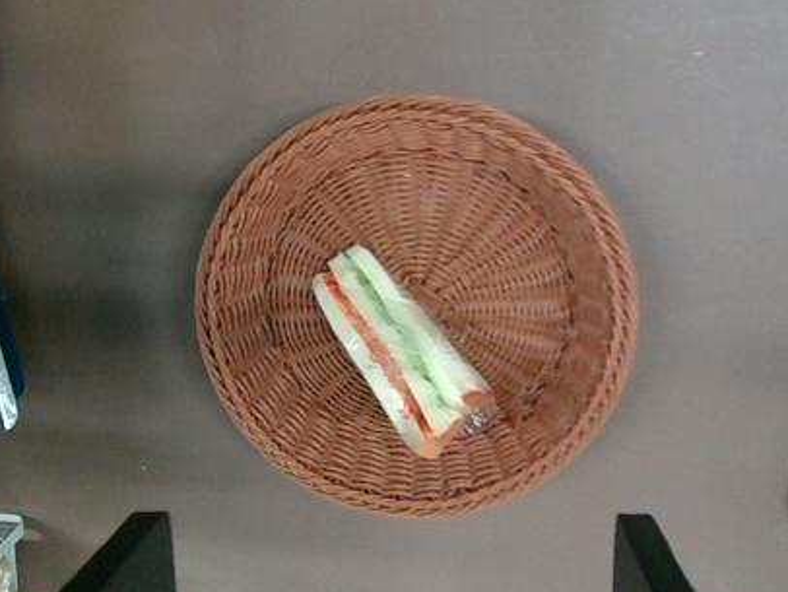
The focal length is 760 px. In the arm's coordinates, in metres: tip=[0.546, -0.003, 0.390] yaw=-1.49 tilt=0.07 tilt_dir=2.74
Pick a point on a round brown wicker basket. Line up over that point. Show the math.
Round brown wicker basket: pixel (474, 208)
Where the gripper would land: (453, 235)
Gap right in the image ≈ 0.015 m
Gap up in the image ≈ 0.018 m
Image right, in the arm's axes = (cos(yaw), sin(yaw)) = (cos(-1.49), sin(-1.49)) = (0.081, -0.997)
Image up, in the arm's axes = (-sin(yaw), cos(yaw)) = (0.997, 0.081)
Move = gap right × image right + gap up × image up = 0.015 × (0.081, -0.997) + 0.018 × (0.997, 0.081) = (0.019, -0.013) m
Target = tip + move = (0.546, -0.003) + (0.019, -0.013) = (0.565, -0.016) m
Length of the move = √(0.019² + (-0.013)²) = 0.023 m
Lined up before moving (within 0.02 m)? 0.023 ≥ 0.02, so no
